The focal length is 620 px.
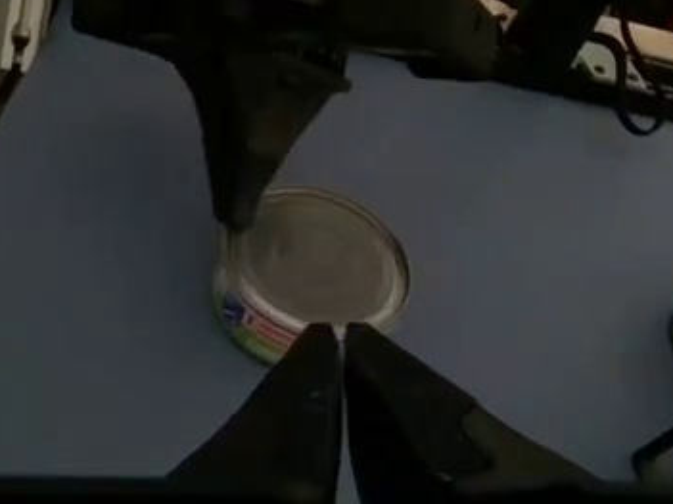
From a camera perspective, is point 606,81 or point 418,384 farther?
point 606,81

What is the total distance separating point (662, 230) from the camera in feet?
1.382

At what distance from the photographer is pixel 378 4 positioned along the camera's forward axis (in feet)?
0.735

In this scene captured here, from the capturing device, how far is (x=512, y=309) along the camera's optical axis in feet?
1.088

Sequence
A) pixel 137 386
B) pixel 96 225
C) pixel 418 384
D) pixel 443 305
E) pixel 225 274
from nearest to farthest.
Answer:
pixel 418 384 → pixel 137 386 → pixel 225 274 → pixel 96 225 → pixel 443 305

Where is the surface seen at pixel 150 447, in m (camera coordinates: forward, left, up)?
(0.225, 0.069, -0.072)

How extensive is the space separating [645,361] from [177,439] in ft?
0.793

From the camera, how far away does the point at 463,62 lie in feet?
0.762

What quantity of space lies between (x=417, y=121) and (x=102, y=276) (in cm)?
24.1

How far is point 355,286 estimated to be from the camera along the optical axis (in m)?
0.271

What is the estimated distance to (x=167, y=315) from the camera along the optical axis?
0.869 feet

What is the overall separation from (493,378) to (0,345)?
0.214 m

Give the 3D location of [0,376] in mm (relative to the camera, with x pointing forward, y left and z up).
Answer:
(224, 126, -47)

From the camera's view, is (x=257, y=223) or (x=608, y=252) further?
(x=608, y=252)

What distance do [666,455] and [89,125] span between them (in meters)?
0.322

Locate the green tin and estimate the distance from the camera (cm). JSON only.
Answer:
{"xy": [311, 267], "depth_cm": 27.0}

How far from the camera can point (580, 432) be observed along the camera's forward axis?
0.961ft

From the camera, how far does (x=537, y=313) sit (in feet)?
1.099
